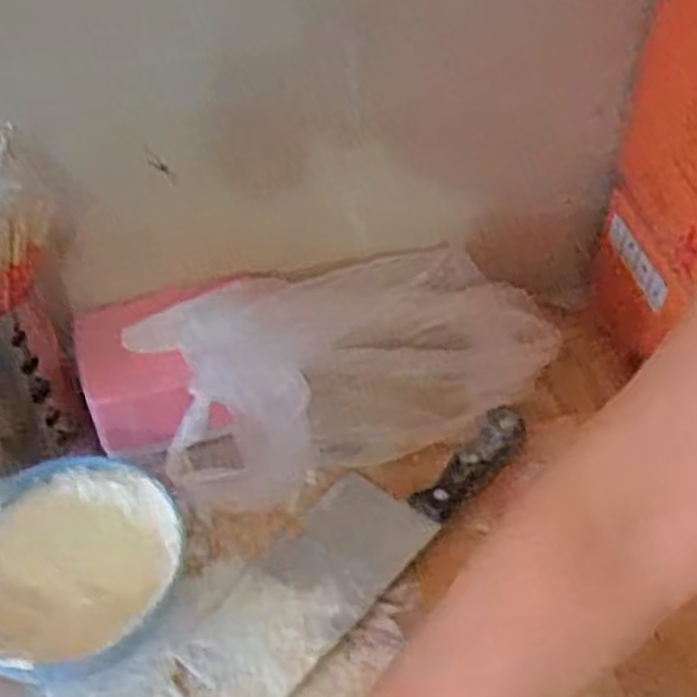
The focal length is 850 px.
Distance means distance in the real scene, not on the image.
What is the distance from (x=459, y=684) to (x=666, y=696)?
0.197 m

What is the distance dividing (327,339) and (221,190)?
156 mm

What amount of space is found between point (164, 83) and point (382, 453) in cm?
29.7

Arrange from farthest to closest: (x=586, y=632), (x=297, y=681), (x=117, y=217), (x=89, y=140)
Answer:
(x=117, y=217) > (x=89, y=140) > (x=297, y=681) > (x=586, y=632)

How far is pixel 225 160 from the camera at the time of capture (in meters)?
0.643

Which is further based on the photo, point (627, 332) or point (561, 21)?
point (627, 332)

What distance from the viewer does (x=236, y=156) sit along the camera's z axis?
63.9cm

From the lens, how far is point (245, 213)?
70.8 centimetres

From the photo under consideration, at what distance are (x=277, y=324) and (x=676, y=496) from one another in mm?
351

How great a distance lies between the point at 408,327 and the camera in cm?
65.4

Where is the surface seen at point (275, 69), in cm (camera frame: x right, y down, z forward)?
(-4.8, -18.1, 55.5)

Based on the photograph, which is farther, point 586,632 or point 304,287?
point 304,287

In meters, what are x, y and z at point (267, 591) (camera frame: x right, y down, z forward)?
(-0.054, 0.160, 0.554)

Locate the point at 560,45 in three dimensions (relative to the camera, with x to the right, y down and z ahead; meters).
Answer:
(0.159, -0.228, 0.648)

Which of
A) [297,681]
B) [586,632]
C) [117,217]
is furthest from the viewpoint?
[117,217]

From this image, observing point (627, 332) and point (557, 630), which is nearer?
point (557, 630)

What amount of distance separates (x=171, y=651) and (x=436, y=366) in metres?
0.277

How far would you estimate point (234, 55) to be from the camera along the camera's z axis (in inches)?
20.80

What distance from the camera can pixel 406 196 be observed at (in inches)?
28.17

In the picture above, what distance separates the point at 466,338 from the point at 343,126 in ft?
0.608

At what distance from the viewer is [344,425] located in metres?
0.620

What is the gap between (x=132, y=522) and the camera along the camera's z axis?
21.45 inches

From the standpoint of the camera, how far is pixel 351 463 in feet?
2.039
